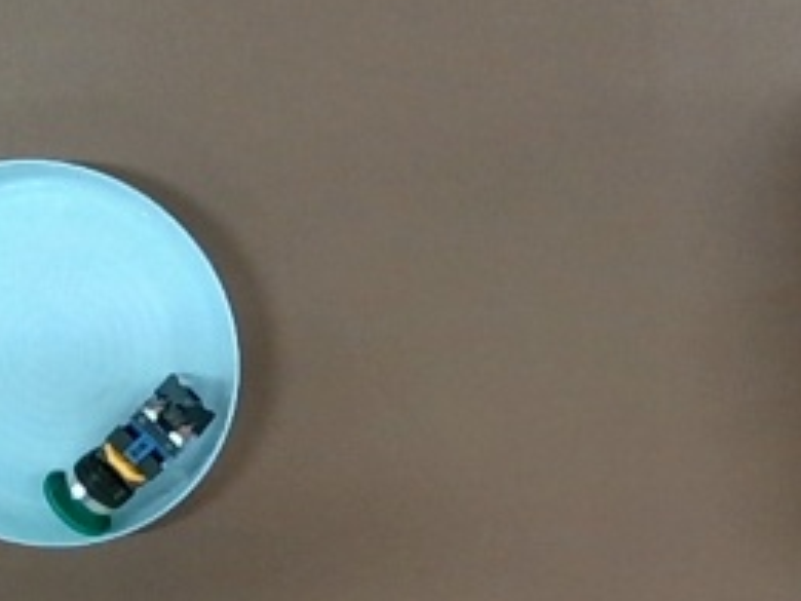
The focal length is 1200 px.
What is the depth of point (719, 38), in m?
0.547
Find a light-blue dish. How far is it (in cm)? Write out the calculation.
Position in the image: (26, 300)
Edges: (43, 161), (43, 543)
Size in pixels = 543 - 161 = 382 px
Real size ≈ 18.1 cm
Depth = focal length × real size / size in pixels = 1200 × 18.1 / 382 = 56.9 cm
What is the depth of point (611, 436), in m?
0.579
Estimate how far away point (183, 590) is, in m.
0.594
